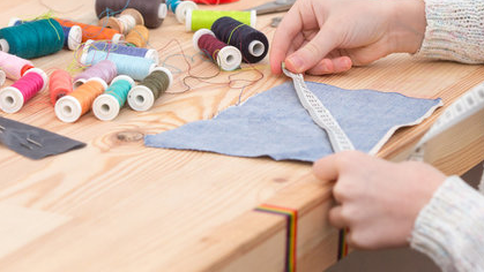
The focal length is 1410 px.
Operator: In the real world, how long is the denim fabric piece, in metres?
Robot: Around 0.208 meters.
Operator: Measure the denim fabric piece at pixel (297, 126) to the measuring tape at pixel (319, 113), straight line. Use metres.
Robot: Around 0.023 meters.
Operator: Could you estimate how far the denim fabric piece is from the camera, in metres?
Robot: Around 0.981 meters.
